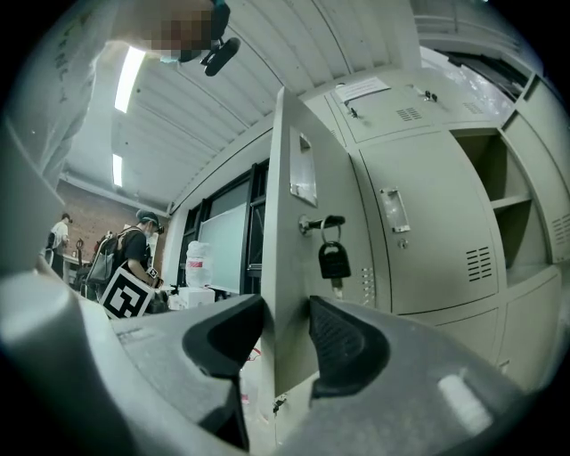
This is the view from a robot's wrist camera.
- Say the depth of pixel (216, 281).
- 74.6 in.
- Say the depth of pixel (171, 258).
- 109.7 in.
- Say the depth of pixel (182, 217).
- 125.9 in.
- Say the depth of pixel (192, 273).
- 46.0 in.
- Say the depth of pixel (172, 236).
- 117.2 in.
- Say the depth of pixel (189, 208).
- 132.3 in.
